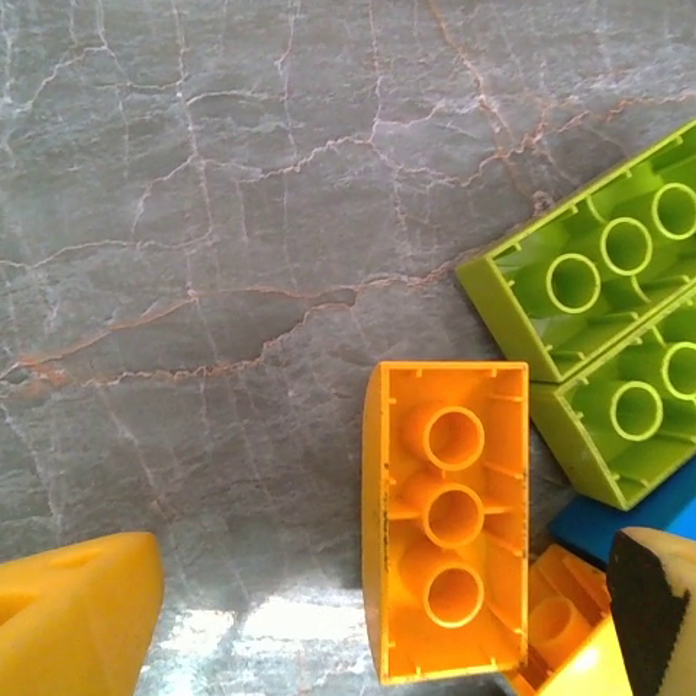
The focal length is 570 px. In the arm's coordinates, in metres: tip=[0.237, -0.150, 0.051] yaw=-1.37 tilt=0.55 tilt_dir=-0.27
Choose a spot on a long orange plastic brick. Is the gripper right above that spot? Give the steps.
Long orange plastic brick: at (444, 427)
Going straight down, the gripper lands at: (332, 504)
Error right in the image ≈ 0.022 m
Error up in the image ≈ 0.019 m
Image right, in the arm's axes = (cos(yaw), sin(yaw)) = (cos(-1.37), sin(-1.37)) = (0.199, -0.980)
Image up, in the arm's axes = (-sin(yaw), cos(yaw)) = (0.980, 0.199)
Move = error right · image right + error up · image up = 0.022 · (0.199, -0.980) + 0.019 · (0.980, 0.199) = (0.023, -0.018) m
New position = tip + move = (0.237, -0.150) + (0.023, -0.018) = (0.260, -0.168) m
Distance to move = √(0.023² + (-0.018)²) = 0.029 m
Lined up (within 0.02 m)? 0.029 ≥ 0.02, so no
